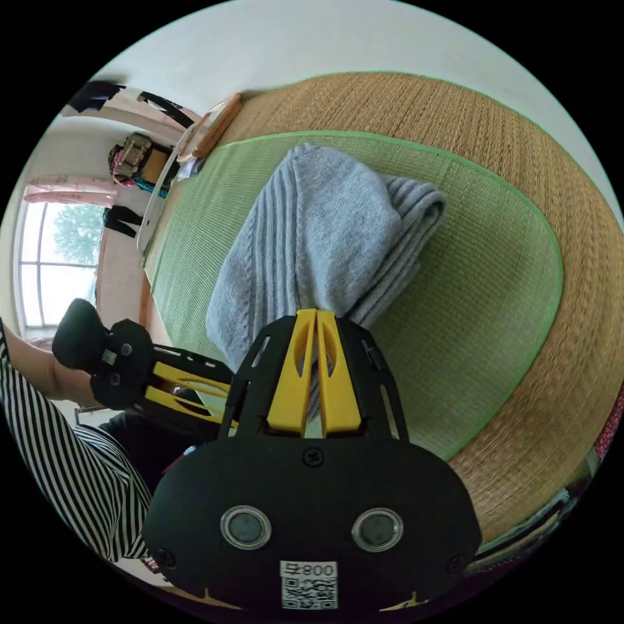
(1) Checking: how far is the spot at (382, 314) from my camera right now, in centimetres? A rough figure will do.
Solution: 19 centimetres
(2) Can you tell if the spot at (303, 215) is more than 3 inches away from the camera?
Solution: Yes
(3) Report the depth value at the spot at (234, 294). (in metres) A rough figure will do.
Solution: 0.21 metres
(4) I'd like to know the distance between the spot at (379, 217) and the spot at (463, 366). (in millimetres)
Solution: 166 millimetres
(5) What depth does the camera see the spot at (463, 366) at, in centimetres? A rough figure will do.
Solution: 15 centimetres
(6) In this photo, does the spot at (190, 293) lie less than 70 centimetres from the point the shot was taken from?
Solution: Yes
